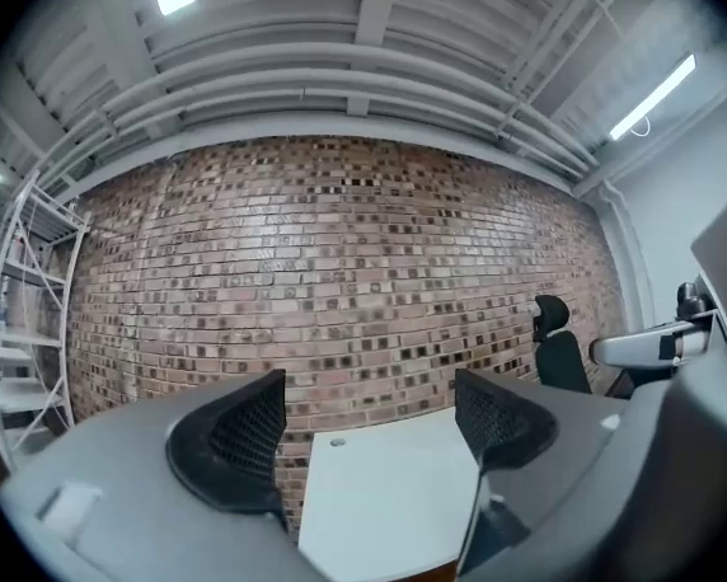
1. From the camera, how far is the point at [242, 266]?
Roughly 75.8 centimetres from the viewpoint.
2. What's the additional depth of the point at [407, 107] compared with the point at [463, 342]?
Just about 31.7 centimetres.
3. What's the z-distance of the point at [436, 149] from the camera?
111.6 centimetres from the camera.
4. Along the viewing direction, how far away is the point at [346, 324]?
Roughly 77.8 centimetres from the viewpoint.
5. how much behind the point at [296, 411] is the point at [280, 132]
It's 27.4 centimetres farther away.
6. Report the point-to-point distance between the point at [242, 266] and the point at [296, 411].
Just about 64.4 centimetres.
